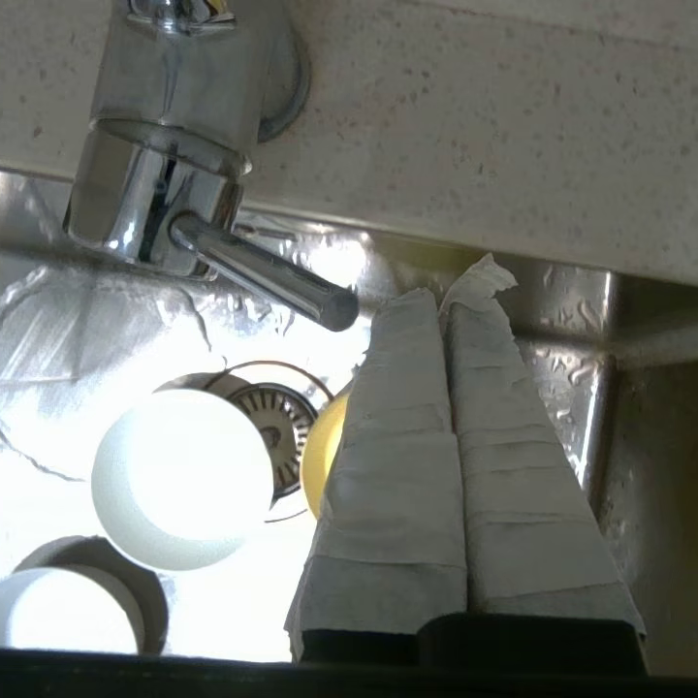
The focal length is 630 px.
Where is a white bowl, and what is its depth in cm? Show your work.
Position in the image: (180, 480)
Endpoints: (100, 523), (261, 438)
Span in the image = √((261 − 100)² + (523 − 438)²) = 182 px
Real span ≈ 12.1 cm
Distance from the camera = focal length × real span ÷ span in the image = 630 × 12.1 ÷ 182 = 41.9 cm
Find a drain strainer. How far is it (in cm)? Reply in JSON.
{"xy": [279, 428], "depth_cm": 44.8}
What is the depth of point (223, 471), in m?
0.444
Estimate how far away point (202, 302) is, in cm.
45.0
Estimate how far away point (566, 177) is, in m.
0.245
